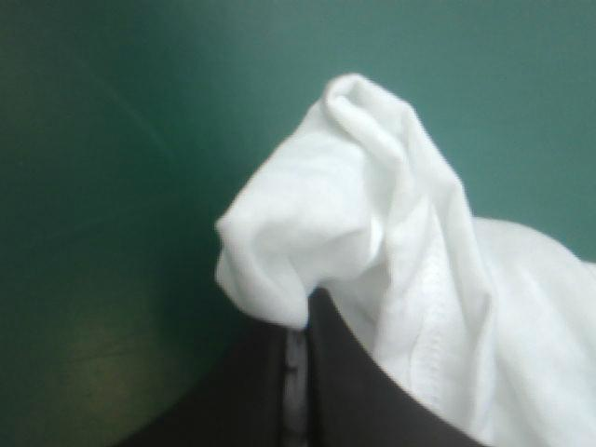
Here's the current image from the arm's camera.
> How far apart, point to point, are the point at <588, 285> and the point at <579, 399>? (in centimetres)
3.3 cm
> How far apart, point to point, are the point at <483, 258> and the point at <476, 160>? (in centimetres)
3.0 cm
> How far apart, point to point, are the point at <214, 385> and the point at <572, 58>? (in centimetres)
14.3 cm
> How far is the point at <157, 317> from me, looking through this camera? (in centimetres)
14.1 cm
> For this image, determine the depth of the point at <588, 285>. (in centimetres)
13.8 cm
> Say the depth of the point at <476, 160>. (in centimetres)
14.4 cm
